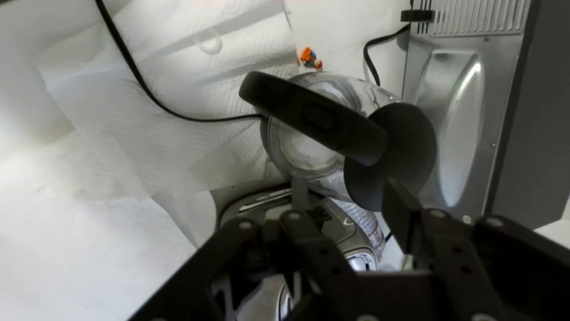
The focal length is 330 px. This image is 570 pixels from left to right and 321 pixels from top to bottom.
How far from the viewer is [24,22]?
32.1 cm

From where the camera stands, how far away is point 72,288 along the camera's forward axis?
0.419 m

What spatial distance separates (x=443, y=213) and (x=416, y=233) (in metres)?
0.013

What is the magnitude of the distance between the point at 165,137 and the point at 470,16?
1.374 ft

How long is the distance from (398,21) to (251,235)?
498 millimetres

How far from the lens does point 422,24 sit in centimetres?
49.0

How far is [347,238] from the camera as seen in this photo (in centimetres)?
39.3

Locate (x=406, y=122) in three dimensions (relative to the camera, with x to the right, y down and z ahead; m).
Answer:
(0.114, -0.039, 0.313)

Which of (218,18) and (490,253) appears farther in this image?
(218,18)

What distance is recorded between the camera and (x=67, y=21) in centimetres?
33.4

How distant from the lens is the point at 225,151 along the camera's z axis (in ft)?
1.473

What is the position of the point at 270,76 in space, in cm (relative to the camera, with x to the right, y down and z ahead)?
(-1.5, -7.8, 29.7)

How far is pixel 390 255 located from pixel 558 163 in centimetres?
33.2

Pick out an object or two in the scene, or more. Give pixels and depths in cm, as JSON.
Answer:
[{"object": "toaster", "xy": [339, 227], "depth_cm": 41.1}]

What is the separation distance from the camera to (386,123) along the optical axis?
1.003 ft

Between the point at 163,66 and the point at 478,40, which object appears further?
the point at 478,40

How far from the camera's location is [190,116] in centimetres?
41.1

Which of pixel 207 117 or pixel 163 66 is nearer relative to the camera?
pixel 163 66
